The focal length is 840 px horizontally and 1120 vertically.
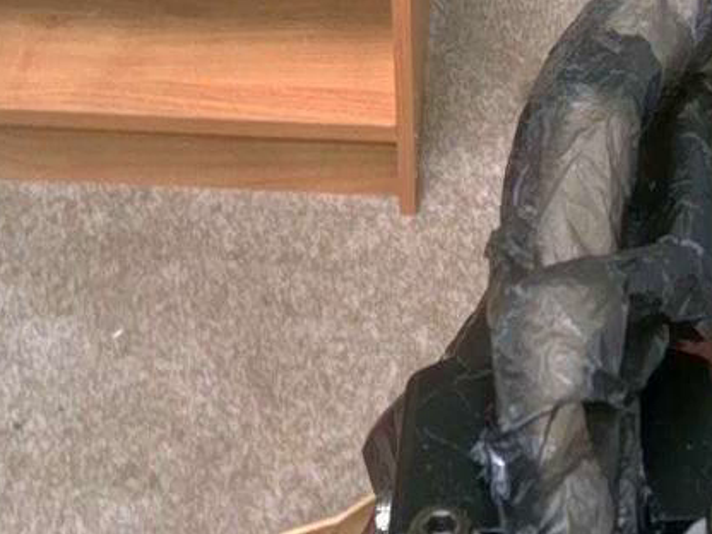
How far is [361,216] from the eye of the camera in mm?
663

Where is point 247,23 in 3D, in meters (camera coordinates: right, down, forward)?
(-0.083, -0.144, 0.682)

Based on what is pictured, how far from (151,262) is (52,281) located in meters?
0.07

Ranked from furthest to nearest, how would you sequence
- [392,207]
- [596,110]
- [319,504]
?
[392,207], [319,504], [596,110]

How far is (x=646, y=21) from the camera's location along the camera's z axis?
0.421ft

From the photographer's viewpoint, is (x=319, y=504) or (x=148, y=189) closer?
(x=319, y=504)

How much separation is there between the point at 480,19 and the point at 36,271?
40.5cm

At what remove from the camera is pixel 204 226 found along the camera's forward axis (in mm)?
667

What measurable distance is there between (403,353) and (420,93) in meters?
0.16

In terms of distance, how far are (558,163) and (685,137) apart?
1.67 inches

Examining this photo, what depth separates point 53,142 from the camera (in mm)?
679

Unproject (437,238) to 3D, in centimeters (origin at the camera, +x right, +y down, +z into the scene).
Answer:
(6.4, -1.6, 64.6)

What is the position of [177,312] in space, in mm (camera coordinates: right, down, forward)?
(-126, 25, 630)

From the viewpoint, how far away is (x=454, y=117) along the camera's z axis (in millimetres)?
710

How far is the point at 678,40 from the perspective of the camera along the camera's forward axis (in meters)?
0.13

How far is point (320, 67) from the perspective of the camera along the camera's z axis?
650mm

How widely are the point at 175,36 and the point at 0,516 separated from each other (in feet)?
0.95

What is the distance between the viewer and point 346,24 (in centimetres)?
67.3

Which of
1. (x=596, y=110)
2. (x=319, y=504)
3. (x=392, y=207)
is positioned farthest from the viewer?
(x=392, y=207)

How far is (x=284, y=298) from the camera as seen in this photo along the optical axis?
0.63 meters

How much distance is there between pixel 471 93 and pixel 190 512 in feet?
1.16
